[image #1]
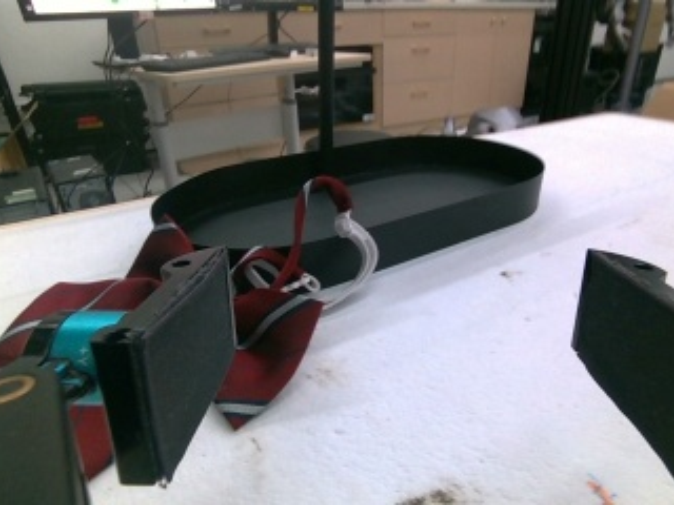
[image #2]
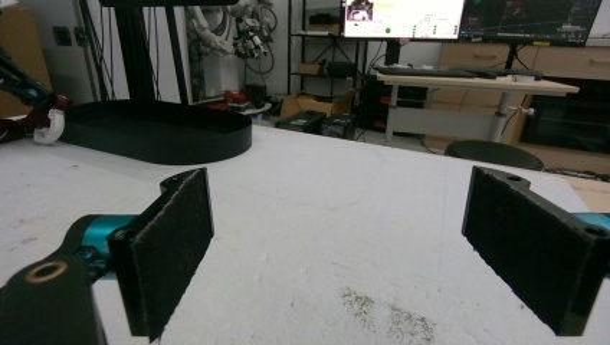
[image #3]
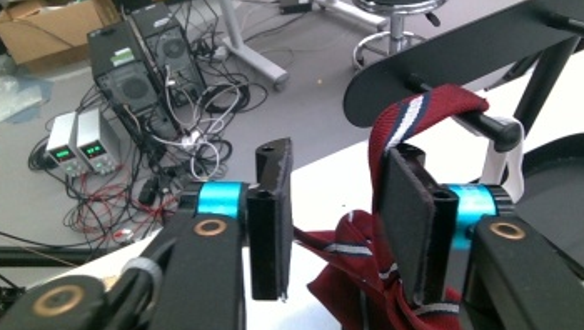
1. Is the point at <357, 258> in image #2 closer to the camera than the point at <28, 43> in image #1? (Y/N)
Y.
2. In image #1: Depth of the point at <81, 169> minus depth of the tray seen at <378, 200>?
1.21 m.
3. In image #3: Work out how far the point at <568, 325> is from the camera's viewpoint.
0.05 m.
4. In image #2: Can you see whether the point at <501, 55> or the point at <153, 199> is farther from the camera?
The point at <501, 55>.
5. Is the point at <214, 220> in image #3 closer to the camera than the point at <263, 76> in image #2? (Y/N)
Y.
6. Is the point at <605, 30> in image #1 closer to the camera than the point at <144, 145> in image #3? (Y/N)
N.
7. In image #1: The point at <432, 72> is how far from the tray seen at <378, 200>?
3.00 m.
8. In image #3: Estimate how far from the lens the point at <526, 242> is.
0.06 m.
